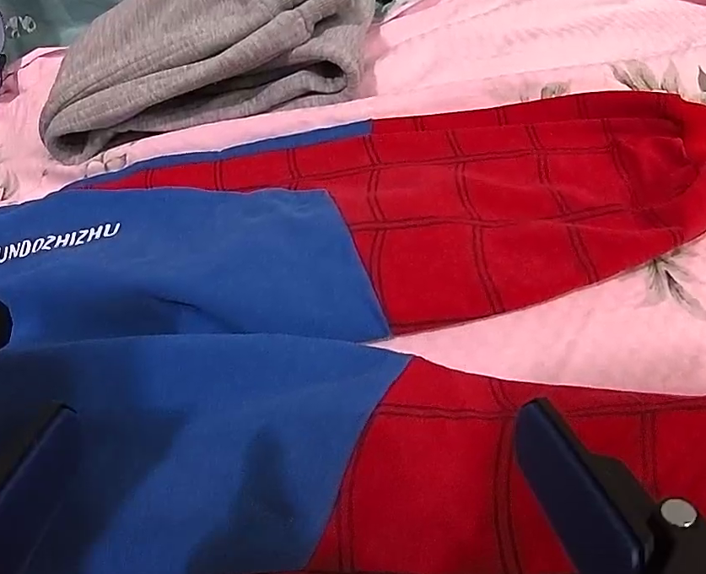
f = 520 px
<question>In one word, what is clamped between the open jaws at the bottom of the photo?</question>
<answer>Nothing</answer>
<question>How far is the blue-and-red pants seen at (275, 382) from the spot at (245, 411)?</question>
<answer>Approximately 1.6 cm.</answer>
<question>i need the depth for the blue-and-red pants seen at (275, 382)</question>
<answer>Approximately 19.1 cm.</answer>
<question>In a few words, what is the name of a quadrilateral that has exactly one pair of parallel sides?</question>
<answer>A trapezoid (or trapezium)</answer>
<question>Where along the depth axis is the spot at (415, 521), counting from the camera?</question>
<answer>Approximately 13.9 cm.</answer>
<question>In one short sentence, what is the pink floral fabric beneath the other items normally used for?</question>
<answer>It is normally used to cover a bed or another surface.</answer>
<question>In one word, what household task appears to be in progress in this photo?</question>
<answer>Folding</answer>
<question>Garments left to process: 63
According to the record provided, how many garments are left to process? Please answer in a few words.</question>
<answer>63 garments</answer>
